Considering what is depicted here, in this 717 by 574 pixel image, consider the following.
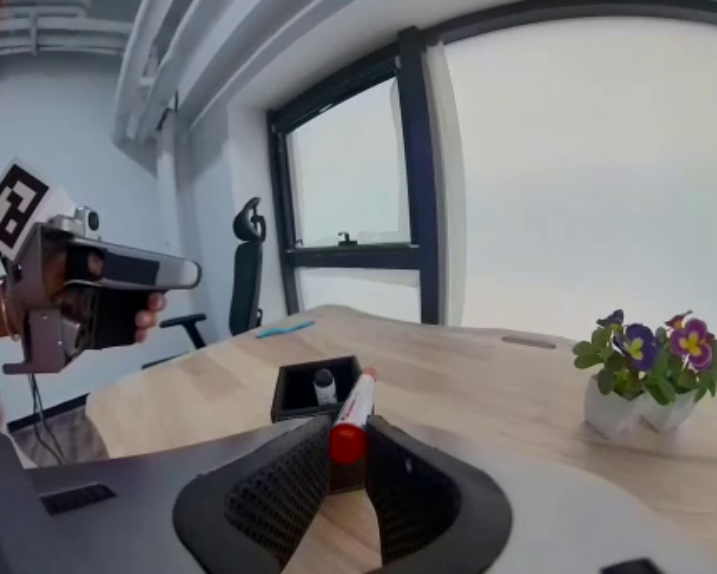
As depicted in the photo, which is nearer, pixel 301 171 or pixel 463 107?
pixel 463 107

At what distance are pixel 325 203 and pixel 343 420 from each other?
1290mm

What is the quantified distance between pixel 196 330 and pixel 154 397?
3.141 feet

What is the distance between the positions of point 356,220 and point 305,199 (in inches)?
15.21

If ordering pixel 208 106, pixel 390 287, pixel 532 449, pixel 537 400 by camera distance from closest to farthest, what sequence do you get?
pixel 532 449, pixel 537 400, pixel 390 287, pixel 208 106

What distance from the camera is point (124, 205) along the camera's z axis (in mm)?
1377

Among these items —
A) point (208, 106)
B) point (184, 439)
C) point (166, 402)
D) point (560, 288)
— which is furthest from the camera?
point (208, 106)

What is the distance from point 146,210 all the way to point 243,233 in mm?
1227

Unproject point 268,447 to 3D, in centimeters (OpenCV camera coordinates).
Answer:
(-3.0, 5.4, 7.3)

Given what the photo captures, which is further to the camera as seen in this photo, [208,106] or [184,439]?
[208,106]

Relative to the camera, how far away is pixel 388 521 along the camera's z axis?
0.076 m

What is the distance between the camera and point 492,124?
739 millimetres

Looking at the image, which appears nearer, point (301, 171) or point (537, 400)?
point (537, 400)

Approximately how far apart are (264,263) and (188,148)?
1.170 meters

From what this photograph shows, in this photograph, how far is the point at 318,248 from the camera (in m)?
1.318

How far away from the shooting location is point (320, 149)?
3.944ft

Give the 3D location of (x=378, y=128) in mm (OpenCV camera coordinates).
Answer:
(89, -681, 983)

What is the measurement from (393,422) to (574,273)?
2.581ft

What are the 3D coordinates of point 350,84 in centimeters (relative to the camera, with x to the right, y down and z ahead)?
(-3.1, -90.7, 96.0)

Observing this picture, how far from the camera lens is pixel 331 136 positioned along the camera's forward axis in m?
1.137

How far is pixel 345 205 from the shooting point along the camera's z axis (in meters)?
1.201

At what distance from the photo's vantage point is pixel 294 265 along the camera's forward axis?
1.451 metres

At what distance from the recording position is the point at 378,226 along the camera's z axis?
1115 millimetres
